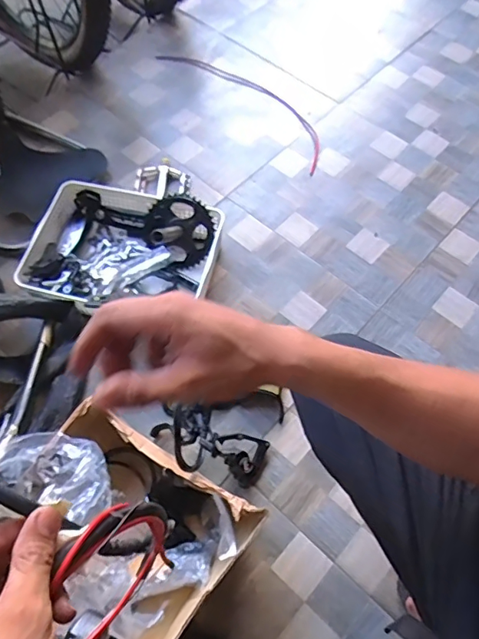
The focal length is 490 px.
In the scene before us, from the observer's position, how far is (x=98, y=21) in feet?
3.51

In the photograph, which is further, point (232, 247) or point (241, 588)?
point (232, 247)

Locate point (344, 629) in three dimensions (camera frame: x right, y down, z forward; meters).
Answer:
(0.146, 0.432, 0.690)

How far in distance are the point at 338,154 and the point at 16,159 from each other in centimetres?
70.0

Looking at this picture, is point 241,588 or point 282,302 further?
point 282,302

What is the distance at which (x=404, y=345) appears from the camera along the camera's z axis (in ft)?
2.95

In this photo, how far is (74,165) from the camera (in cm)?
106.6

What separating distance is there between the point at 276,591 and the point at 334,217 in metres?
0.70

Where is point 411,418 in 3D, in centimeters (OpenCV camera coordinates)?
(13.0, 7.4, 37.3)

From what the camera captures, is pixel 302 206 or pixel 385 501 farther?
pixel 302 206

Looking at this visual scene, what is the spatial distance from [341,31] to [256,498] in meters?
1.20

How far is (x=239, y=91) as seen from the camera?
120.5 centimetres

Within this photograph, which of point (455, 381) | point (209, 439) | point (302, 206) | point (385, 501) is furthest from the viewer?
point (302, 206)

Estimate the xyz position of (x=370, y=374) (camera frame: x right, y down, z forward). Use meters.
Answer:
(0.096, 0.040, 0.364)

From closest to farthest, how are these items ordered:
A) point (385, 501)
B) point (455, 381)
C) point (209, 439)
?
point (455, 381)
point (385, 501)
point (209, 439)

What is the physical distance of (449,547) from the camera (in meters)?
0.45

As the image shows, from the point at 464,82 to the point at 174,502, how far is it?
3.908 feet

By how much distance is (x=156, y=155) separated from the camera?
1.09 metres

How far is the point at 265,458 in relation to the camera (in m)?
0.80

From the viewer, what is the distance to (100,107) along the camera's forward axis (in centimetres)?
116.1

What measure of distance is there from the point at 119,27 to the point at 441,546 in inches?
63.15

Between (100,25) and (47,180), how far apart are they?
368mm

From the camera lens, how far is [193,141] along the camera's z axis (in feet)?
3.68
